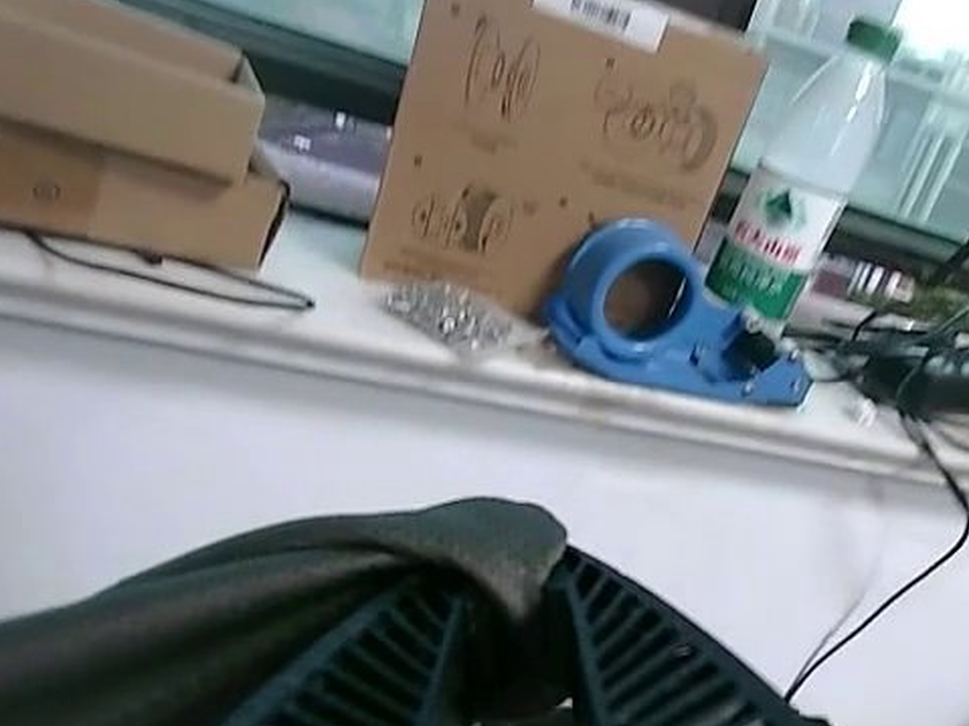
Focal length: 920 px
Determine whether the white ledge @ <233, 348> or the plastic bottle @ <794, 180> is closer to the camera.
the white ledge
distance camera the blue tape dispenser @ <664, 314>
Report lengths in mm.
580 millimeters
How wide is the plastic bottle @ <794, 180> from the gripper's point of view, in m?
0.059 meters
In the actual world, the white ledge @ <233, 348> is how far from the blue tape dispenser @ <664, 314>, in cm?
25.8 centimeters
